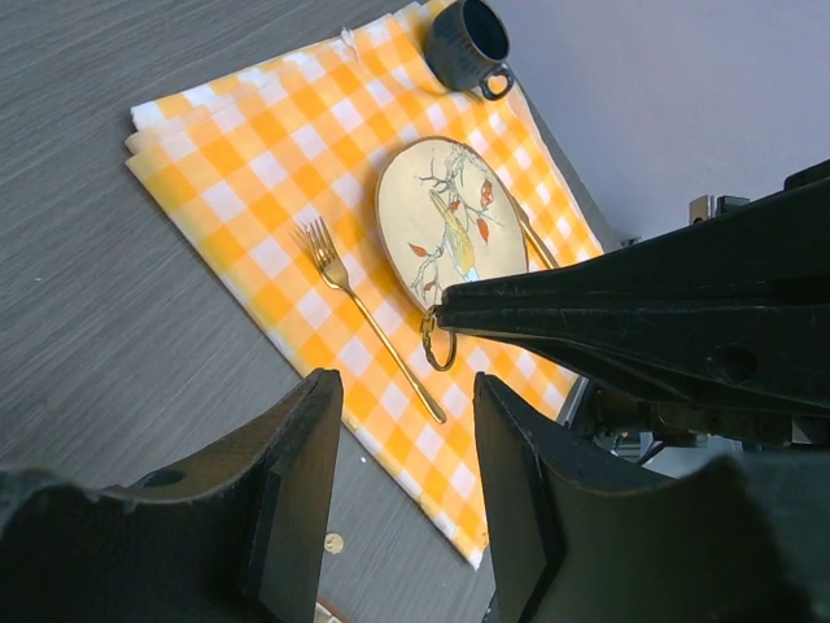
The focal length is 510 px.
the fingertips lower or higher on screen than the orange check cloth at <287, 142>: lower
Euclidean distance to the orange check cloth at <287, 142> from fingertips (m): 0.328
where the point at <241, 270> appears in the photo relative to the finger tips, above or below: above
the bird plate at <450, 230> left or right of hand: right
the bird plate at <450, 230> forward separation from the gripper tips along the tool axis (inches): 12.1
